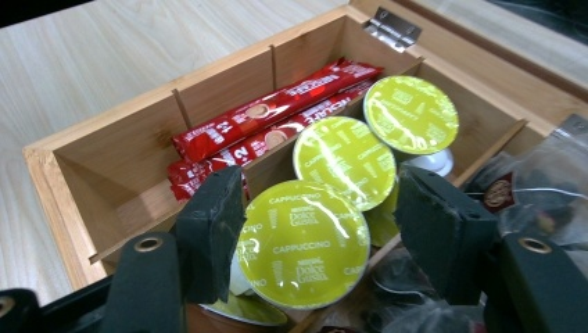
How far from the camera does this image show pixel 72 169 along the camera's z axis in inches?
6.34

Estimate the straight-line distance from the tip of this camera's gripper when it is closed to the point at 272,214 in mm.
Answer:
24

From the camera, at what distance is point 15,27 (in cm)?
33.4

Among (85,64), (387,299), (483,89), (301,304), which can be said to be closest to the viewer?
(301,304)

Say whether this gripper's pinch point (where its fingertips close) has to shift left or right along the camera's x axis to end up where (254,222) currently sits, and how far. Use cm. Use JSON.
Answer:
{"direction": "left", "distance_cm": 2.5}

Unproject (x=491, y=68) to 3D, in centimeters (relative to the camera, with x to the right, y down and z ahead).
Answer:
(11.8, -5.8, 17.7)

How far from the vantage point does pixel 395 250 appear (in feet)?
0.43

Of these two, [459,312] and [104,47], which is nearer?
[459,312]

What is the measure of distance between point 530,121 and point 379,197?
98 millimetres

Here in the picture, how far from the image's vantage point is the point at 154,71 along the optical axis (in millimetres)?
295

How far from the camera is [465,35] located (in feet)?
0.60

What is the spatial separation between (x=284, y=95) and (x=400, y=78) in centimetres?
7.1

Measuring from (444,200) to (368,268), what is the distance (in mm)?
58

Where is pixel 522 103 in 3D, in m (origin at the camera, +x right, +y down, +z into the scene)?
(0.131, -0.036, 0.171)

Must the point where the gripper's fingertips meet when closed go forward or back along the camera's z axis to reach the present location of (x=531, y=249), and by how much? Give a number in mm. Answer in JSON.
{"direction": "back", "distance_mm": 53}

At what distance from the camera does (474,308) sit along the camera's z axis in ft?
0.33

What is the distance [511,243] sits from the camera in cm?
6.1

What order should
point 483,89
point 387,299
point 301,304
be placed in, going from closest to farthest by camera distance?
point 301,304, point 387,299, point 483,89

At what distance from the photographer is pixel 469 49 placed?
0.18m

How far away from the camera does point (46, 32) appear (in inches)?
12.99

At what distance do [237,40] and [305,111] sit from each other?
0.583ft

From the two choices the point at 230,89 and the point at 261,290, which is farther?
the point at 230,89

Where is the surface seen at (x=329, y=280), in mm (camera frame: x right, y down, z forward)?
(13, 42, 110)

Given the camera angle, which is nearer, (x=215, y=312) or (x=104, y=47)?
(x=215, y=312)

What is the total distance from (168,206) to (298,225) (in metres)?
0.12

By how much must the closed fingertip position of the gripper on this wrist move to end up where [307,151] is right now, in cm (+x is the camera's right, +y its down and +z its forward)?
(-0.2, -1.6, 3.7)

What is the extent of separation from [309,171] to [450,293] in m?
0.09
